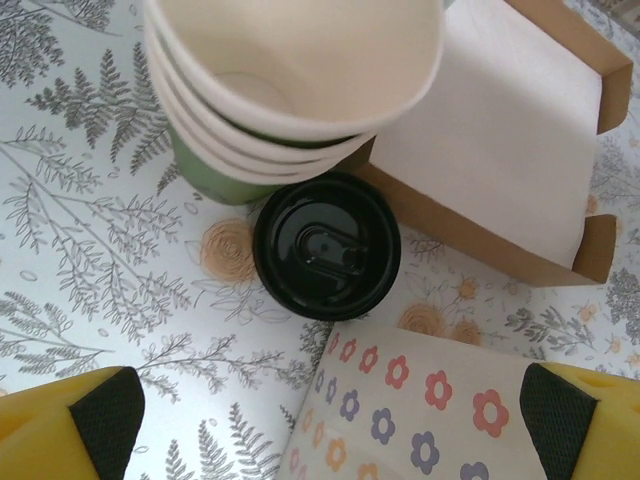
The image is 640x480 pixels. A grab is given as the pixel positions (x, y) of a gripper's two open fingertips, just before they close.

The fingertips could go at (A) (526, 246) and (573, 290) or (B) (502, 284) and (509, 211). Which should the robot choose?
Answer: B

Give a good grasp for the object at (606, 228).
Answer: [[497, 264], [498, 222]]

